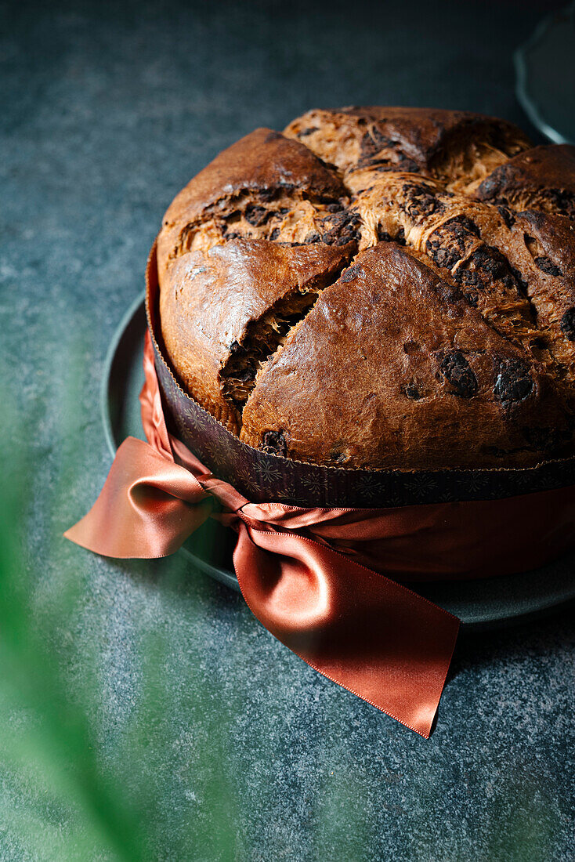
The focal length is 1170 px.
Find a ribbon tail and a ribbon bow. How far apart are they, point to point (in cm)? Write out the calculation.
Ribbon tail: pixel (349, 622), depth ≈ 49.1 cm
Ribbon bow: pixel (278, 567), depth ≈ 50.7 cm
Offset in the image plane ≈ 3.6 cm
Depth offset = 50.7 − 49.1 = 1.6 cm
Total distance = √(offset in the image plane² + depth offset²) = √(3.6² + 1.6²) = 3.9 cm
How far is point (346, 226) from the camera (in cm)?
50.9
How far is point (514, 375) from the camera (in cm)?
46.4
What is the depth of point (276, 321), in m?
0.489
